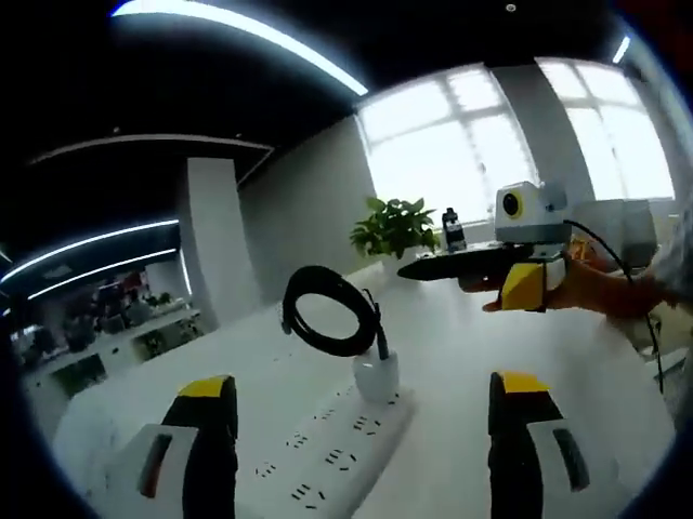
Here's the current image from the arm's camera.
1. What's the depth of the white power strip near 325,449 in this frame? No need to be exact. Reply in plain English.
In camera coordinates, the white power strip near 325,449 has a depth of 15 centimeters.
2. Let me know the depth of point 255,417. No need to be exact. Reply in plain English.
Point 255,417 appears at a camera distance of 25 centimeters.
3. How far is the potted plant near 395,229 from where the picture was taken? No need to be exact. Reply in plain English.
From where the picture was taken, the potted plant near 395,229 is about 87 centimeters away.
4. Let me know the depth of point 518,121. No need to be exact. Reply in plain English.
Along the camera's viewing axis, point 518,121 is 146 centimeters out.
5. Estimate the distance between the camera and point 460,114. No need to be exact. Reply in plain English.
The distance between the camera and point 460,114 comes out to 174 centimeters.
6. Ranking the dark bottle near 454,230 and point 391,100 by distance from the camera, which comes out farther? Reply in plain English.
Comparing how far the dark bottle near 454,230 and point 391,100 are from the camera, the farther is point 391,100.
7. What depth does the camera see point 275,337 at? No need to be exact. Reply in plain English.
As far as I can tell, point 275,337 is 58 centimeters from the camera.
8. What depth does the camera see the white charger near 376,378 at? No need to be exact. Reply in plain English.
The z-distance from the camera to the white charger near 376,378 is 20 centimeters.
